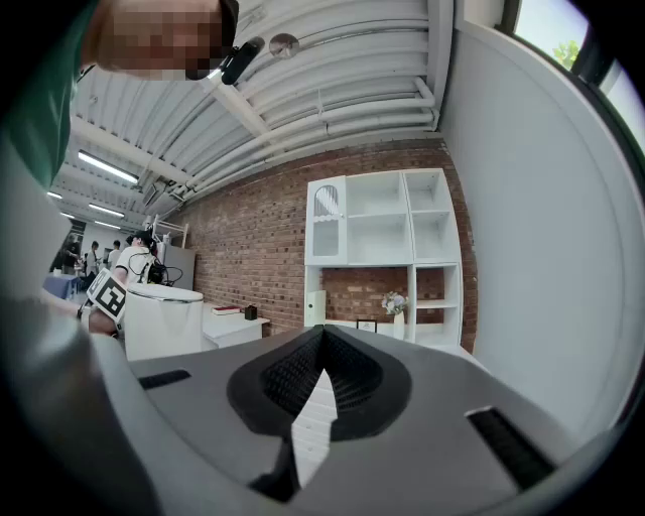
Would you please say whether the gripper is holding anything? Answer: The gripper does not appear to be holding any object.
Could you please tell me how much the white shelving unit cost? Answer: I'm sorry, but the price of the shelving unit can't be told from this photo.
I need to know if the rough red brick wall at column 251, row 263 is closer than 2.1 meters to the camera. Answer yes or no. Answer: yes
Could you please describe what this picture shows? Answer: This is a wide-angle view of an indoor room with an exposed white ceiling, a brick wall, white furniture and several people, with part of a gripper in the foreground.
